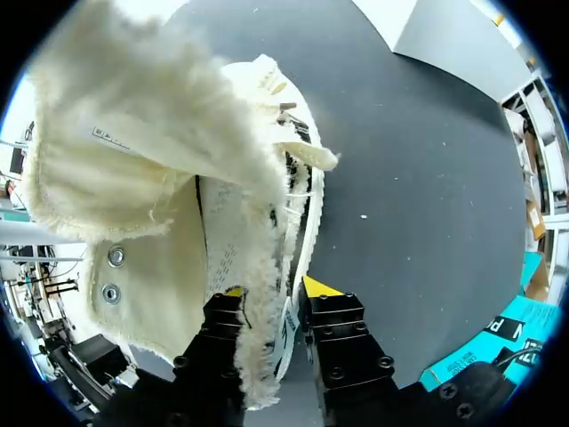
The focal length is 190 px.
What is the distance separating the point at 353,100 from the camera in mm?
136

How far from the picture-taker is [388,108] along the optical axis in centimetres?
13.4

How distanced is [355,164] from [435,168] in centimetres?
8.3

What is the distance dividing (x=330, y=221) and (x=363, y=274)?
4.8 centimetres

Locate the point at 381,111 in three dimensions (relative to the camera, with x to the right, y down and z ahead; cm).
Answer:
(8.5, -8.8, 13.4)

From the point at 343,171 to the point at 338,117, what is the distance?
0.153 feet

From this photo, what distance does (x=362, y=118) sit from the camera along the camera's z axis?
0.135 m

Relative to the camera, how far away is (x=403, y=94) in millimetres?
134

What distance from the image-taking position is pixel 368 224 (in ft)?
0.426

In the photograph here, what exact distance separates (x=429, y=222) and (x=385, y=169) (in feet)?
0.202

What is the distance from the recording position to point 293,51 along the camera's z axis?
0.144 metres

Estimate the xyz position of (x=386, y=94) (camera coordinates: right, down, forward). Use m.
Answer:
(0.095, -0.111, 0.135)

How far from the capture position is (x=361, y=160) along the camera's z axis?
0.436 ft

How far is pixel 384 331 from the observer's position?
12.2 cm

